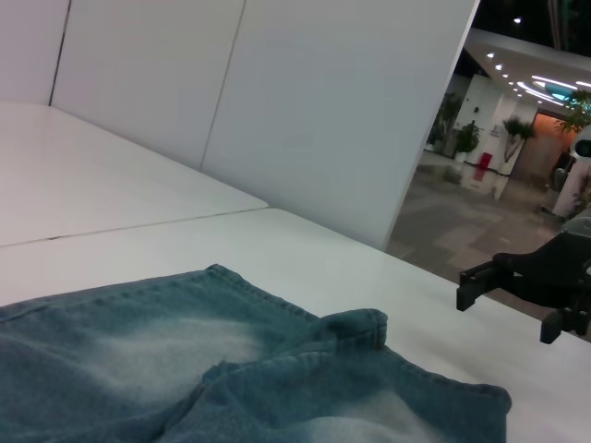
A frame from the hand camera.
measured depth of the lit lobby: 4884 mm
pixel of the white wall panels: 324,111
white table pixel: 305,250
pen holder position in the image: no pen holder in this image
